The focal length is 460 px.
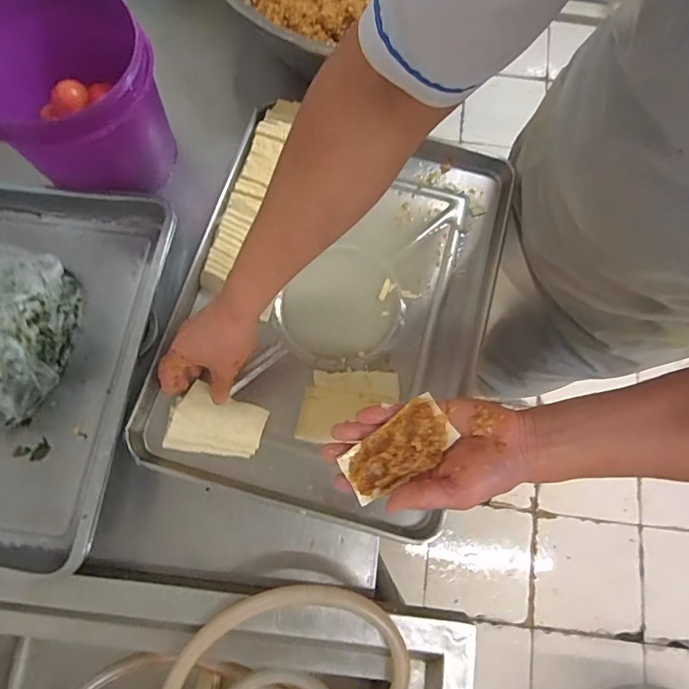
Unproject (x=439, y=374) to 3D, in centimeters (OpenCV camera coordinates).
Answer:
(13.9, 4.4, 67.4)

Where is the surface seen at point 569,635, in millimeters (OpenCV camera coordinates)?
(601, 777, 1226)

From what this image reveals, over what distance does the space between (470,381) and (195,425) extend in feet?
1.28

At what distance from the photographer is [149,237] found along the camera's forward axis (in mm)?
650

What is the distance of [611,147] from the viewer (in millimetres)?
383

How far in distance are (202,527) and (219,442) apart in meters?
0.12

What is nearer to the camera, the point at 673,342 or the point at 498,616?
the point at 673,342

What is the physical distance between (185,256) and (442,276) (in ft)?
1.31

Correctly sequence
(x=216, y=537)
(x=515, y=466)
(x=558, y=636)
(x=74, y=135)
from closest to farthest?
1. (x=515, y=466)
2. (x=74, y=135)
3. (x=216, y=537)
4. (x=558, y=636)

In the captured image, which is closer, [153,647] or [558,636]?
[153,647]

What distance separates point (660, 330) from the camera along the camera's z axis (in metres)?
0.58

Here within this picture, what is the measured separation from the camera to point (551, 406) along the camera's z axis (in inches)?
17.08

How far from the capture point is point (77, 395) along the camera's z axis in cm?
58.6

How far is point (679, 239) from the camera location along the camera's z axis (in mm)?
351

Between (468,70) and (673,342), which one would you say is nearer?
(468,70)

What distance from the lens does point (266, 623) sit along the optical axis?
0.52 meters

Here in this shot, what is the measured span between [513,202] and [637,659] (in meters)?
1.28

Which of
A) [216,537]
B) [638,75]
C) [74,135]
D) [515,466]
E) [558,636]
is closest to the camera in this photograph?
[638,75]

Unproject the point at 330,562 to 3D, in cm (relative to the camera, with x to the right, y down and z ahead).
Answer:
(-1.9, 28.2, 59.5)

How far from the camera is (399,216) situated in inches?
27.69

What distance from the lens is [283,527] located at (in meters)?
0.60

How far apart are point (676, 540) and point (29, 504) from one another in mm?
1534

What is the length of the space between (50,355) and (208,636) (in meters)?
0.38
